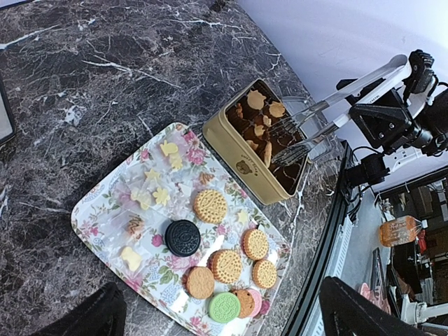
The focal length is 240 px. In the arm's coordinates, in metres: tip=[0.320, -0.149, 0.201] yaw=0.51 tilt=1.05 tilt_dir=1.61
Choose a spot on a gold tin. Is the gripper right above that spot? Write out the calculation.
Gold tin: at (221, 136)
Where the gripper would land: (116, 282)
Offset right in the picture ≈ 0.120 m
Offset up in the picture ≈ 0.213 m
Picture right, in the arm's axes = (cos(yaw), sin(yaw)) = (cos(0.51), sin(0.51)) = (0.873, 0.488)
Picture up, in the arm's axes = (-sin(yaw), cos(yaw)) = (-0.488, 0.873)
Move = offset right × picture right + offset up × picture up = 0.120 × (0.873, 0.488) + 0.213 × (-0.488, 0.873) = (0.001, 0.245) m
New position = tip + move = (0.320, -0.149) + (0.001, 0.245) = (0.321, 0.096) m
Distance to move = √(0.001² + 0.245²) = 0.245 m
Lined up (within 0.02 m)? 0.245 ≥ 0.02, so no
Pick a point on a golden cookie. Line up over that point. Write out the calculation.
Golden cookie: at (211, 204)
Where the gripper would land: (116, 282)
Offset right in the picture ≈ 0.113 m
Offset up in the picture ≈ 0.109 m
Picture right, in the arm's axes = (cos(yaw), sin(yaw)) = (cos(0.51), sin(0.51)) = (0.873, 0.488)
Picture up, in the arm's axes = (-sin(yaw), cos(yaw)) = (-0.488, 0.873)
Move = offset right × picture right + offset up × picture up = 0.113 × (0.873, 0.488) + 0.109 × (-0.488, 0.873) = (0.045, 0.150) m
New position = tip + move = (0.320, -0.149) + (0.045, 0.150) = (0.365, 0.001) m
Distance to move = √(0.045² + 0.150²) = 0.157 m
Lined up to begin with (within 0.02 m)? 0.157 ≥ 0.02, so no
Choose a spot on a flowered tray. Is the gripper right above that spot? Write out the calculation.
Flowered tray: at (101, 215)
Where the gripper would land: (116, 282)
Offset right in the picture ≈ -0.026 m
Offset up in the picture ≈ 0.071 m
Picture right, in the arm's axes = (cos(yaw), sin(yaw)) = (cos(0.51), sin(0.51)) = (0.873, 0.488)
Picture up, in the arm's axes = (-sin(yaw), cos(yaw)) = (-0.488, 0.873)
Move = offset right × picture right + offset up × picture up = -0.026 × (0.873, 0.488) + 0.071 × (-0.488, 0.873) = (-0.057, 0.049) m
New position = tip + move = (0.320, -0.149) + (-0.057, 0.049) = (0.263, -0.100) m
Distance to move = √((-0.057)² + 0.049²) = 0.075 m
Lined up (within 0.02 m)? 0.075 ≥ 0.02, so no
